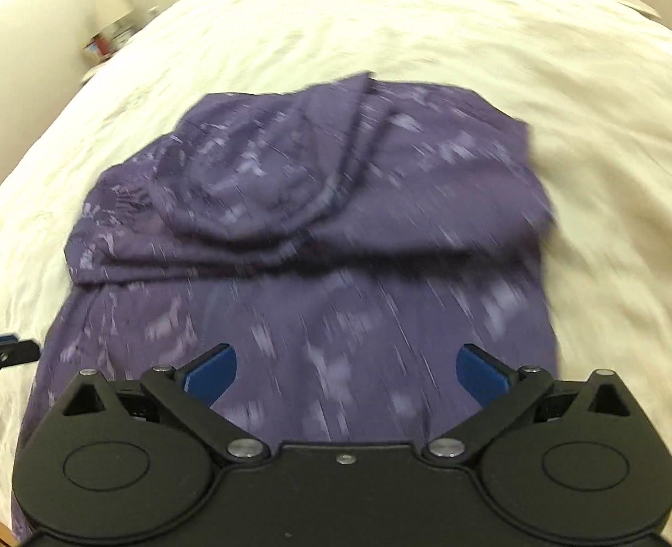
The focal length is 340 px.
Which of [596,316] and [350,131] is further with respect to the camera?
[350,131]

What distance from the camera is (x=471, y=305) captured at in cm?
17.5

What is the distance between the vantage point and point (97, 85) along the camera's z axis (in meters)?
0.643

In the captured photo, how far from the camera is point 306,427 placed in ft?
0.513

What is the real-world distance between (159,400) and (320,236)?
14.8 cm

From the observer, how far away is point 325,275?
20.4 cm

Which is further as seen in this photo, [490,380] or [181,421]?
[490,380]

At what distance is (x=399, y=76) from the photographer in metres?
0.336

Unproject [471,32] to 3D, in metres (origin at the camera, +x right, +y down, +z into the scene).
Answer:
(0.192, -0.352, 0.375)

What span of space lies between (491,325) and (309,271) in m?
0.112

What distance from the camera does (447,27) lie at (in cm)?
40.2

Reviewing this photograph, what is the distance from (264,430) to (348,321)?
0.073 m

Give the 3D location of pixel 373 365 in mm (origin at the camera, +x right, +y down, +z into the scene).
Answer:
(19, 46, 164)

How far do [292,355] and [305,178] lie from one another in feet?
0.452

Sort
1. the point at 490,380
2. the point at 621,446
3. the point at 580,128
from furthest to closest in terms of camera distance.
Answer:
the point at 580,128 → the point at 490,380 → the point at 621,446

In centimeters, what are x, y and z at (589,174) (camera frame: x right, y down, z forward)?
(19.8, -8.0, 20.6)

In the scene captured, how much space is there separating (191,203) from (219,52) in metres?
0.448

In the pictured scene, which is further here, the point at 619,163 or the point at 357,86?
the point at 357,86

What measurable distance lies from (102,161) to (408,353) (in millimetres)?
468

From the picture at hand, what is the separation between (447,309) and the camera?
0.578 feet

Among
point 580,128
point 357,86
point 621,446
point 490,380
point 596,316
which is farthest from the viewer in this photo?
point 357,86

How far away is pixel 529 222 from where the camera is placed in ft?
0.575

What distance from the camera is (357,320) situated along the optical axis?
0.180 metres
